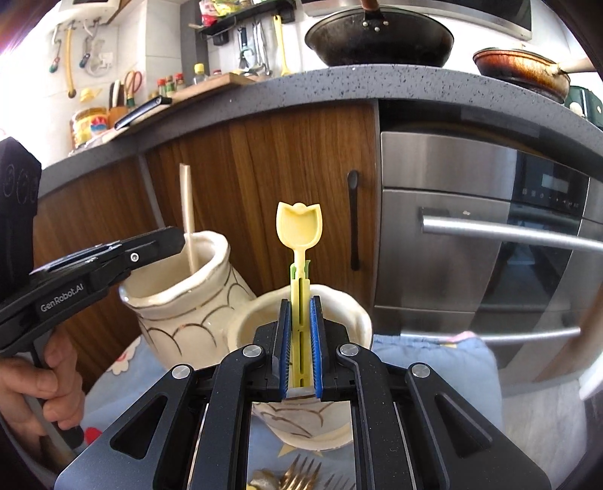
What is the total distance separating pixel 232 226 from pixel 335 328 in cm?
35.6

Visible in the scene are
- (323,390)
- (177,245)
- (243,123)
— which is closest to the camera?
(323,390)

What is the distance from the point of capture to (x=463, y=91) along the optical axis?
0.550ft

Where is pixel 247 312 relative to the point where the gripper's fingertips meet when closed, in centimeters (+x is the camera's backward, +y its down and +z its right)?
(-1.1, 0.3, -3.6)

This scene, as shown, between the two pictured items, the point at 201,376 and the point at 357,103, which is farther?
the point at 357,103

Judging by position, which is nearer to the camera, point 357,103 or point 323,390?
point 323,390

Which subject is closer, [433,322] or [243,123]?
[243,123]

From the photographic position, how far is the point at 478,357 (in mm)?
182

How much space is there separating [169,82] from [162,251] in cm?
85.9

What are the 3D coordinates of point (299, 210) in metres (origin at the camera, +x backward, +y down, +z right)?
(-0.125, -0.021, -0.002)

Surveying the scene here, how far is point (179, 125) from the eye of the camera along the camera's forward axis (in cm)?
30.9

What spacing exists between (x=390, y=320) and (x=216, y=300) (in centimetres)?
37.0

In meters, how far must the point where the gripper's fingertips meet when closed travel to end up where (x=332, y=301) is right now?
0.023

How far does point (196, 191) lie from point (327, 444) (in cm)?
43.5

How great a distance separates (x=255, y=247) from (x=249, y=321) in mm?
292

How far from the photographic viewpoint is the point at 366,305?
0.404 metres

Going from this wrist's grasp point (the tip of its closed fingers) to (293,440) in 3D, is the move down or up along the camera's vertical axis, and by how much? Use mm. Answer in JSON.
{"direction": "down", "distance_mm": 112}

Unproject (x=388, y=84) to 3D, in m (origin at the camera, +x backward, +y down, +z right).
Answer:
(-0.198, -0.184, 0.097)

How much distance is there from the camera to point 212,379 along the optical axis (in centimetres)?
6.9

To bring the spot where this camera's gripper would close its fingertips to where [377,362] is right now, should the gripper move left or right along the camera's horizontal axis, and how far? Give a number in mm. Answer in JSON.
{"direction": "right", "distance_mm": 25}

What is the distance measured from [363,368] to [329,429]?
80 millimetres

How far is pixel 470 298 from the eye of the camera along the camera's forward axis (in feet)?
1.057

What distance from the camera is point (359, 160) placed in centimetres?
28.5

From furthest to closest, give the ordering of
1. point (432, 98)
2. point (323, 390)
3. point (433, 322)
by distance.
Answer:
1. point (433, 322)
2. point (432, 98)
3. point (323, 390)

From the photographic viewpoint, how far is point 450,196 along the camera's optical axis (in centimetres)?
26.1

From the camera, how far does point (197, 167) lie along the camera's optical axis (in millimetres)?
372

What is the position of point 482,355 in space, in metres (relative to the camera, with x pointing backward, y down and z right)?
(-0.184, 0.121, 0.207)
